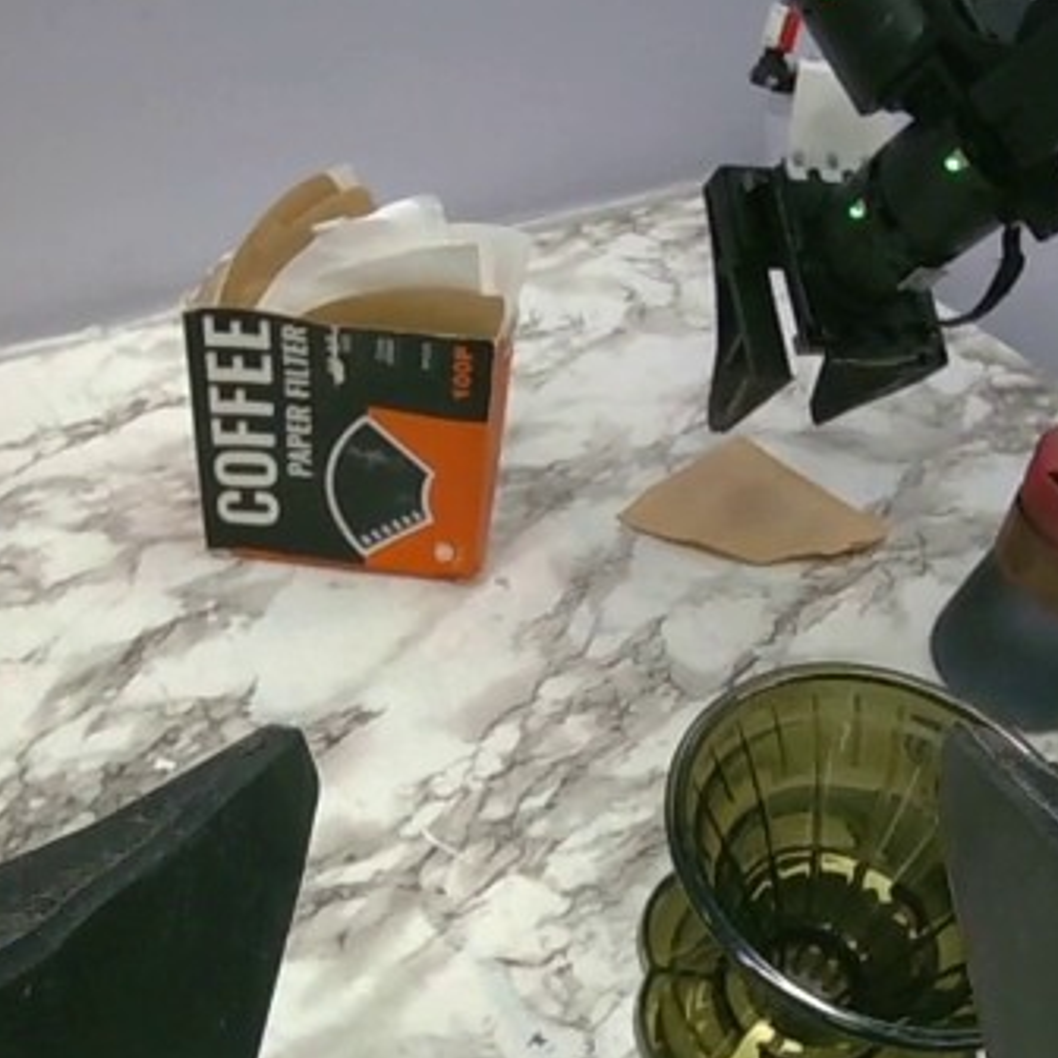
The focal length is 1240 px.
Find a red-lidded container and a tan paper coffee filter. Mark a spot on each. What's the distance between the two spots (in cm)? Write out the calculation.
Red-lidded container: at (1024, 640), depth ≈ 58.4 cm
Tan paper coffee filter: at (738, 505), depth ≈ 70.3 cm
Offset in the image plane ≈ 14.9 cm
Depth offset = 70.3 − 58.4 = 11.9 cm
Distance = √(offset in the image plane² + depth offset²) = √(14.9² + 11.9²) = 19.1 cm
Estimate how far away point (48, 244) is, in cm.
68.1
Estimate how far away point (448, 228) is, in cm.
53.0
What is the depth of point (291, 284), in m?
0.529
